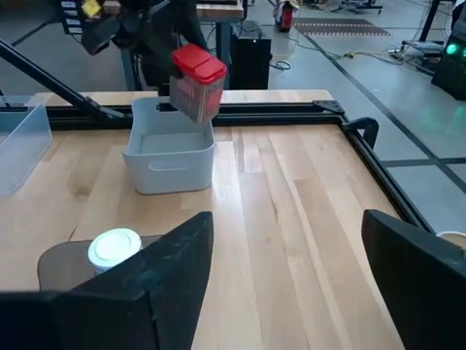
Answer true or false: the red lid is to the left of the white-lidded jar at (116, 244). false
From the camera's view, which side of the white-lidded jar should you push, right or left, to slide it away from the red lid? right
